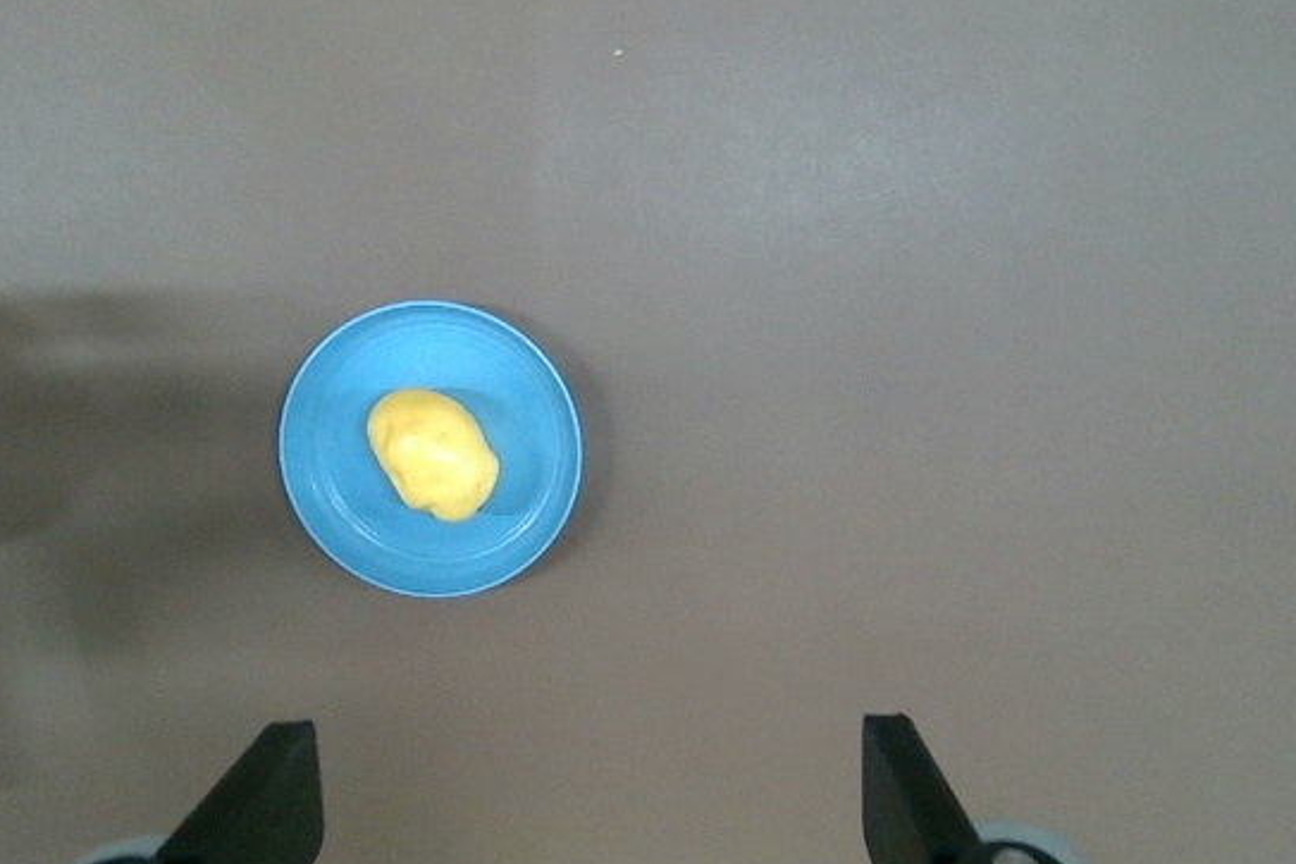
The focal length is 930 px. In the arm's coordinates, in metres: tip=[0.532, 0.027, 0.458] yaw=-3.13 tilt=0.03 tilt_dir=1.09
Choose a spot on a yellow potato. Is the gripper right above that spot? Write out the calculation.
Yellow potato: pixel (437, 459)
Spot straight below the gripper: (640, 387)
Gap right in the image ≈ -0.124 m
Gap up in the image ≈ -0.037 m
Image right, in the arm's axes = (cos(yaw), sin(yaw)) = (cos(-3.13), sin(-3.13)) = (-1.000, -0.012)
Image up, in the arm's axes = (-sin(yaw), cos(yaw)) = (0.012, -1.000)
Move = gap right × image right + gap up × image up = -0.124 × (-1.000, -0.012) + (-0.037) × (0.012, -1.000) = (0.124, 0.038) m
Goal = tip + move = (0.532, 0.027) + (0.124, 0.038) = (0.656, 0.065) m
Length of the move = √(0.124² + 0.038²) = 0.130 m
Lined up (within 0.02 m)? 0.130 ≥ 0.02, so no
